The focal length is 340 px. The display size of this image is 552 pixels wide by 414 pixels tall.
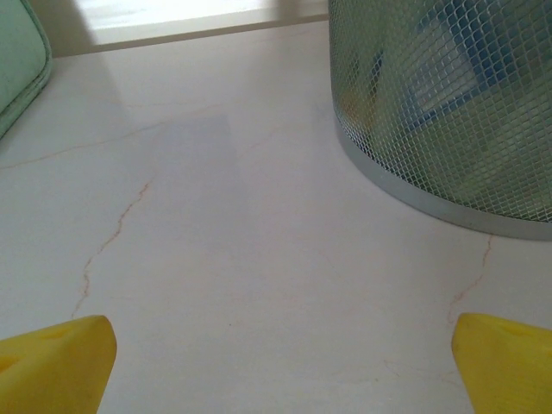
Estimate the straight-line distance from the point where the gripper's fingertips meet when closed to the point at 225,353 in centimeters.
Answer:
6.8

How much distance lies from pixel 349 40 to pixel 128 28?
0.325 m

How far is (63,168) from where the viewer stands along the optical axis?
245mm

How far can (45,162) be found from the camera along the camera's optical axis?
0.252m

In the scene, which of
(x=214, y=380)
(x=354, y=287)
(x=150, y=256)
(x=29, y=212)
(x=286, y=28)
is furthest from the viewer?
(x=286, y=28)

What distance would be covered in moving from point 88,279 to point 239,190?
0.098m

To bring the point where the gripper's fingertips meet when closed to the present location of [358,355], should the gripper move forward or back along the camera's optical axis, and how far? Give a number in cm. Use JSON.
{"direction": "forward", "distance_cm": 5.0}

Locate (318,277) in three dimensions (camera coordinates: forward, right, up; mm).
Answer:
(170, 21, -35)

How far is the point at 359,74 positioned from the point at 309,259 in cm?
9.9

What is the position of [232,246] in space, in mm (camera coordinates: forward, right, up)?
(187, -24, -22)

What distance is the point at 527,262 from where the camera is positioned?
164 millimetres

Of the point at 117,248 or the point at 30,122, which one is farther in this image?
the point at 30,122

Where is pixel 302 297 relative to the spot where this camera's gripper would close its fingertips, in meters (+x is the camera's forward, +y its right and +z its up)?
(0.070, 0.011, -0.009)

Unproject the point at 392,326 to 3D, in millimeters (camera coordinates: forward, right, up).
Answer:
(151, 52, -54)

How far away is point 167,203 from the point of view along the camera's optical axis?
212 millimetres

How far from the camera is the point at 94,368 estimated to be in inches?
3.39

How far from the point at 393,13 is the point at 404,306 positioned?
5.07 inches

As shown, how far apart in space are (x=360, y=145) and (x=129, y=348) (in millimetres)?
163

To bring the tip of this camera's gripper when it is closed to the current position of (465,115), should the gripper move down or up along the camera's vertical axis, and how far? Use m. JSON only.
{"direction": "up", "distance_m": 0.074}

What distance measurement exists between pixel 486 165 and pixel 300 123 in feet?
0.435

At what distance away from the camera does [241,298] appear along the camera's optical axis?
16.6cm

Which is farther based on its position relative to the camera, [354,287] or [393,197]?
[393,197]

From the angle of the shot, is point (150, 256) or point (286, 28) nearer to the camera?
point (150, 256)

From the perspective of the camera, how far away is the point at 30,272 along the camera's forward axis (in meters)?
0.187

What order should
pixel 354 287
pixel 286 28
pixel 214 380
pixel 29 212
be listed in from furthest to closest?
pixel 286 28 → pixel 29 212 → pixel 354 287 → pixel 214 380

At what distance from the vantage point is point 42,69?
0.334 m

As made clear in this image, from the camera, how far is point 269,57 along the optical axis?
328 mm
